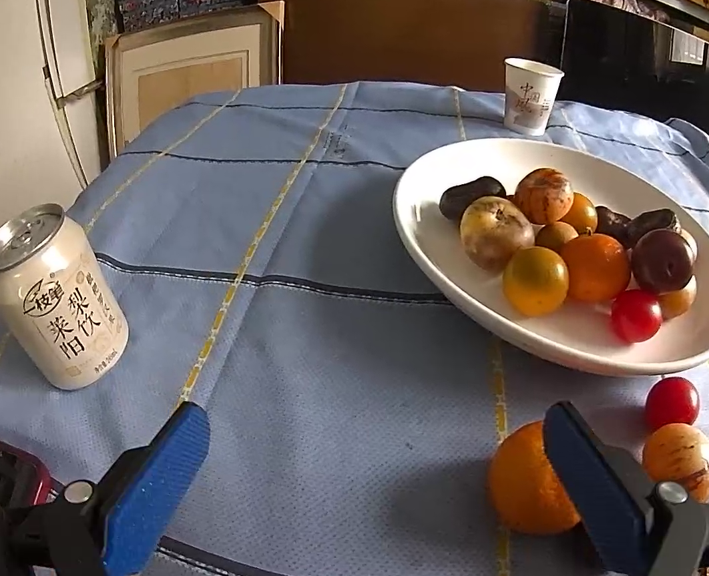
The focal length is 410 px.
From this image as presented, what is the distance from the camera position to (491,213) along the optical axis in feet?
0.75

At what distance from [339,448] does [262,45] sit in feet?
4.06

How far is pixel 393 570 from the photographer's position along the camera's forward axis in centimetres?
13.2

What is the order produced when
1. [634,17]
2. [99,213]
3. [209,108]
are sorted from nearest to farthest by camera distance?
[99,213] → [209,108] → [634,17]

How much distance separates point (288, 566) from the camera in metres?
0.13

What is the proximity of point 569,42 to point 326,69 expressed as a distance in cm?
74.9

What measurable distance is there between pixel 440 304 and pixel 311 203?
139 millimetres

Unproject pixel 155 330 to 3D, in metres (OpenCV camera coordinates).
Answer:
(-0.119, 0.025, 0.225)

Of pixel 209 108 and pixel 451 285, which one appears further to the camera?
pixel 209 108

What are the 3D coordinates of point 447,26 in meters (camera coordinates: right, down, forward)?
(0.271, -0.792, 1.037)

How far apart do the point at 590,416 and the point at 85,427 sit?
0.863 ft

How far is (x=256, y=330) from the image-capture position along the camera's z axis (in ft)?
0.74

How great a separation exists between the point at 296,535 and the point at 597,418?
0.15m

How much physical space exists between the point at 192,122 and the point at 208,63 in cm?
84.5

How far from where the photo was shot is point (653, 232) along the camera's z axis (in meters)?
0.18

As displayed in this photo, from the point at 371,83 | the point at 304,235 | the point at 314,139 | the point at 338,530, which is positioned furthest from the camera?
the point at 371,83

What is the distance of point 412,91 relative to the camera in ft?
1.73

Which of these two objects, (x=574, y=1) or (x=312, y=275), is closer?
(x=312, y=275)

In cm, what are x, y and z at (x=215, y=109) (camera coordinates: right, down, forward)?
(-19.0, -24.1, 49.8)

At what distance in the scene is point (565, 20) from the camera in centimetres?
89.1

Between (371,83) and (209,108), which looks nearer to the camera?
(209,108)

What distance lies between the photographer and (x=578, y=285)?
204 mm

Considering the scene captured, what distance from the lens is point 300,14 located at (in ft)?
3.47
